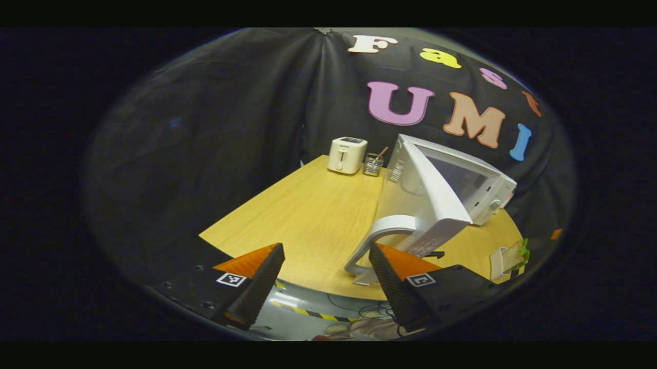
Question: Between the spot at pixel [390, 272] and the spot at pixel [287, 208], which is at greater depth? Reply in plain English.
Answer: The spot at pixel [287, 208] lies farther out.

Question: What's the depth to the spot at pixel [319, 183], in centimeters? Reply in plain English.
Answer: Looks like 55.7 cm.

Question: By what amount is the spot at pixel [300, 136] deeper than the spot at pixel [382, 122], in centimeters? Reply in plain English.
Answer: The gap is 17.1 cm.

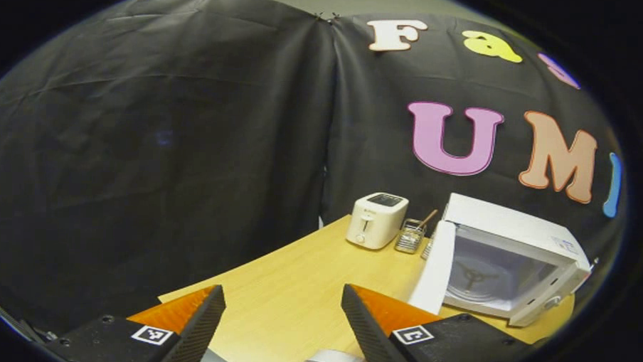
Question: Between the spot at pixel [109, 232] and the spot at pixel [287, 87], which is at greater depth? Reply in plain English.
Answer: The spot at pixel [287, 87] lies farther out.

Question: What's the depth to the spot at pixel [288, 109], in centimeters? Reply in plain English.
Answer: Looks like 71.4 cm.

Question: By what amount is the spot at pixel [439, 171] deeper than the spot at pixel [479, 216], in centimeters? Reply in plain English.
Answer: The gap is 31.0 cm.

